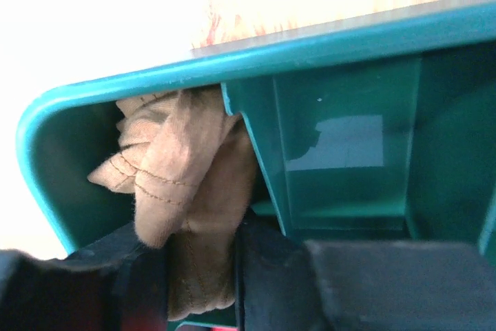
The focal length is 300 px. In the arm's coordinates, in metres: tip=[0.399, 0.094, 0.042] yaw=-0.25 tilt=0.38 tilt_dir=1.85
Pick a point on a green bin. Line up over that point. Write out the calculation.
Green bin: pixel (369, 98)
Spot straight below the gripper: (203, 199)
Error right in the image ≈ 0.071 m
Error up in the image ≈ 0.050 m
Image right, in the arm's axes = (cos(yaw), sin(yaw)) = (cos(-0.25), sin(-0.25)) = (0.969, -0.247)
Image up, in the arm's axes = (-sin(yaw), cos(yaw)) = (0.247, 0.969)
Move = error right × image right + error up × image up = 0.071 × (0.969, -0.247) + 0.050 × (0.247, 0.969) = (0.081, 0.031) m
New position = tip + move = (0.399, 0.094) + (0.081, 0.031) = (0.480, 0.125) m
Length of the move = √(0.081² + 0.031²) = 0.087 m
Lined up before moving (within 0.02 m)? 0.087 ≥ 0.02, so no
